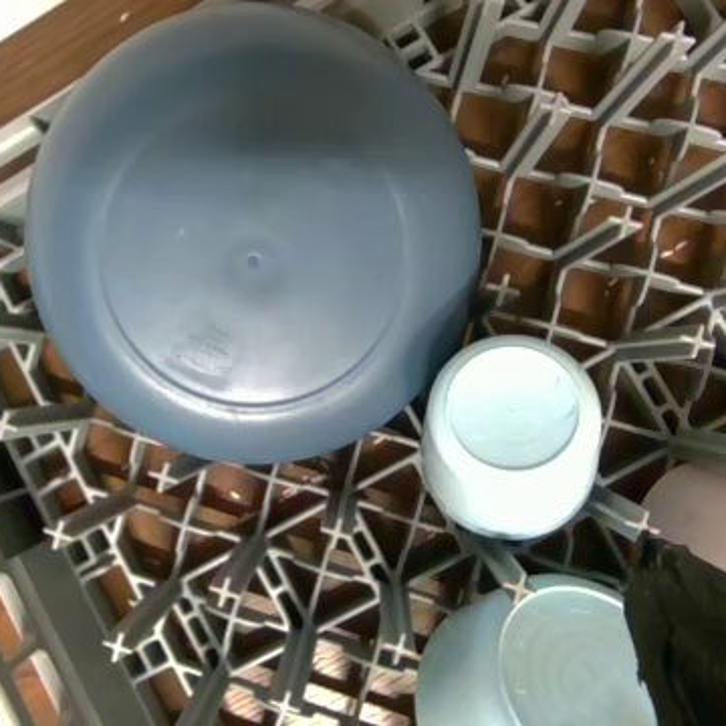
Which way the small white cup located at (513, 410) moves to reach the grey rack located at (218, 585), left or right in the image: left.
The way the small white cup must go, vertically in the frame, to land at the grey rack located at (218, 585) is down.
